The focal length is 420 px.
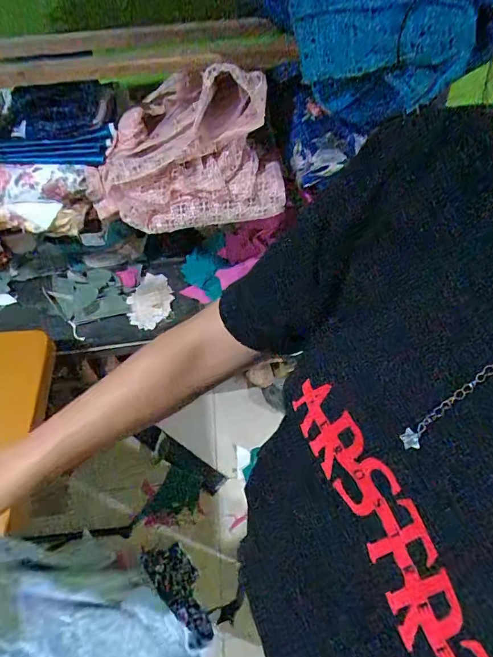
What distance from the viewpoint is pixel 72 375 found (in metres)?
0.897

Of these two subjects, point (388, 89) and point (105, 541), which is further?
point (105, 541)

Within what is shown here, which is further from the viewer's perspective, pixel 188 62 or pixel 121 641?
pixel 121 641

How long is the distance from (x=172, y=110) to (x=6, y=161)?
27.8 cm

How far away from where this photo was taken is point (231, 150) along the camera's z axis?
0.687 metres

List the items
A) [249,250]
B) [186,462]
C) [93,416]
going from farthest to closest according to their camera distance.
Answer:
[186,462] > [249,250] > [93,416]

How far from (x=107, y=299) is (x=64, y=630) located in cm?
59.7

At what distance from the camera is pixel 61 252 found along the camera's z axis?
104.8 centimetres

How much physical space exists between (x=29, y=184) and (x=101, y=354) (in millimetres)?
370

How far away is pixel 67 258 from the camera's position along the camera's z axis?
1.029 meters

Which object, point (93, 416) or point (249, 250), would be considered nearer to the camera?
point (93, 416)

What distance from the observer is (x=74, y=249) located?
1048 millimetres

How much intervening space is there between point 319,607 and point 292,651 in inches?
1.74

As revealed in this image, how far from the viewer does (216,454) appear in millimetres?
1382

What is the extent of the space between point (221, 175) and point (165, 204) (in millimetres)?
105

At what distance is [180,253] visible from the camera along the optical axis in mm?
1048

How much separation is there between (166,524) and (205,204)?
95.5 centimetres

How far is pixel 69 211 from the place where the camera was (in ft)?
2.444

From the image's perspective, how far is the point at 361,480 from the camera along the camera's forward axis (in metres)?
0.211

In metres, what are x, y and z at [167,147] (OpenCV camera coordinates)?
(-0.129, -0.293, 0.680)

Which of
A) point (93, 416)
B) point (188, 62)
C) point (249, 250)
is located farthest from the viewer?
point (249, 250)

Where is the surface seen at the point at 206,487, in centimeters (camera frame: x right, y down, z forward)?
(-12.5, 49.7, 131.1)

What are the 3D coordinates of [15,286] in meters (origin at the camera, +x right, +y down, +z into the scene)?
(-0.539, -0.097, 0.976)
